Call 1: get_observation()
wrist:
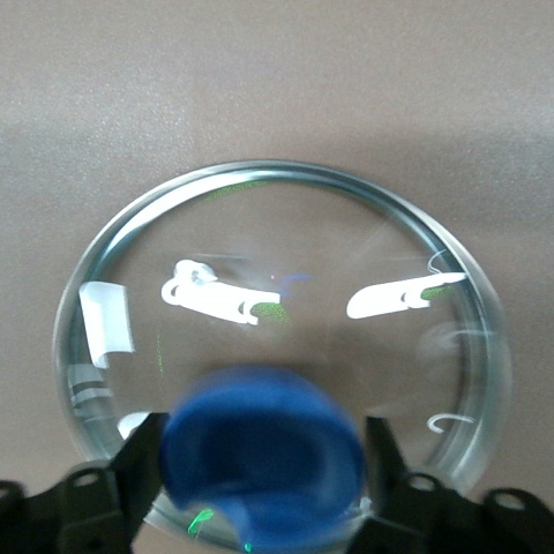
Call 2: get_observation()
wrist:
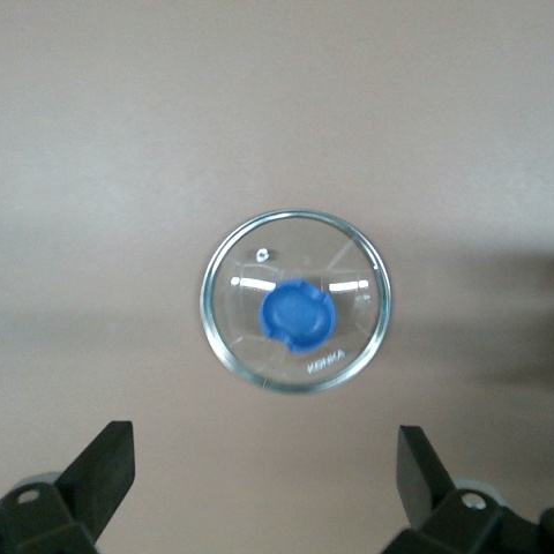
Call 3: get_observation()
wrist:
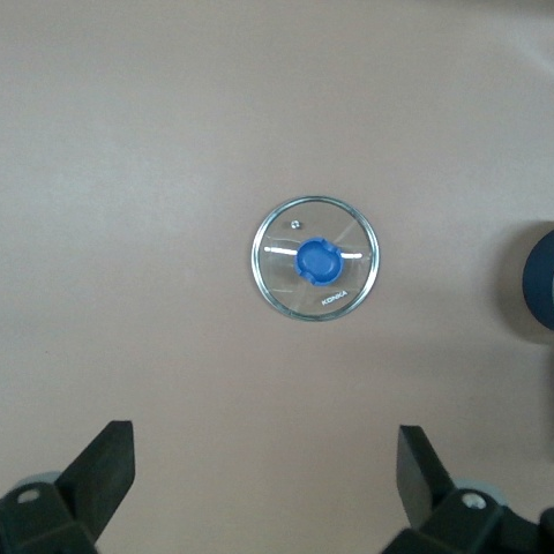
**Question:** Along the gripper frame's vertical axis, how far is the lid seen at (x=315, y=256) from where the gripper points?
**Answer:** 5.9 cm up.

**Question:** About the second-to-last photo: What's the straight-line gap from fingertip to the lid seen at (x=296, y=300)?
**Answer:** 19.0 cm.

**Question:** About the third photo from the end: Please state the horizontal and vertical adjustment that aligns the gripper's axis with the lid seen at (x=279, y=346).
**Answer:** 0.5 cm to the right, 3.5 cm up.

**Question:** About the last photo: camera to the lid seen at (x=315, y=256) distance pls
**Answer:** 55.0 cm.

